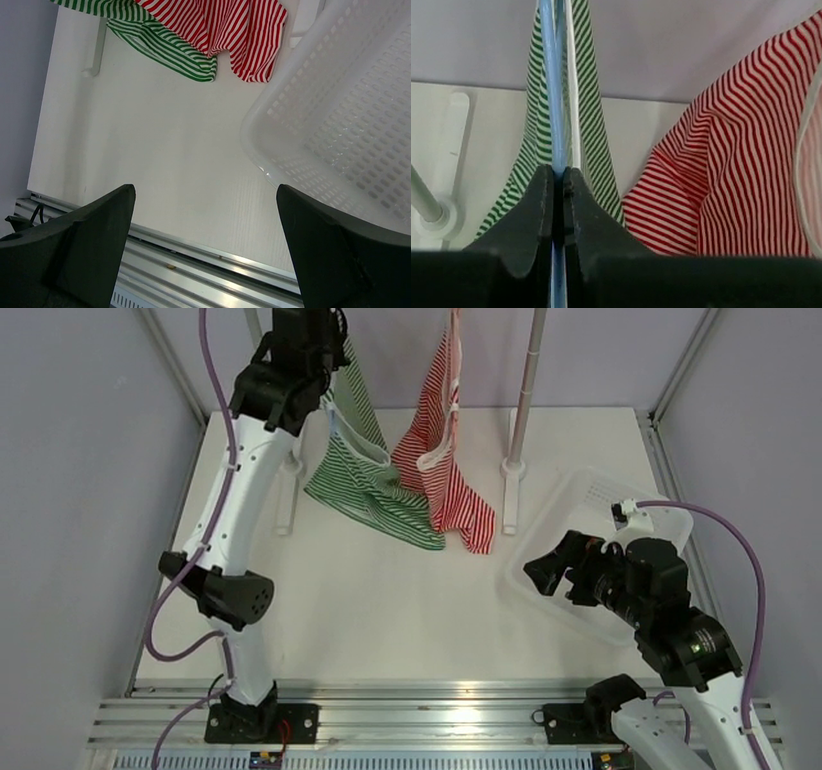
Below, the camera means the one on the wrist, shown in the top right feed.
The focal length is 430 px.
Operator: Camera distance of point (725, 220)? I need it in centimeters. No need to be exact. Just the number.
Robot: 47
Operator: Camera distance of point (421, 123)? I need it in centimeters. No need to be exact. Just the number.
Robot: 59
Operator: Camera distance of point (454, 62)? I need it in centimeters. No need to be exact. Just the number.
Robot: 57
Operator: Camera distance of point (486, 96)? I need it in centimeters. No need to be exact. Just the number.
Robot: 62
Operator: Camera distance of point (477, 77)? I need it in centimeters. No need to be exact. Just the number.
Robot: 60
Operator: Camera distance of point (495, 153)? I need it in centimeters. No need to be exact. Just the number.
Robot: 59
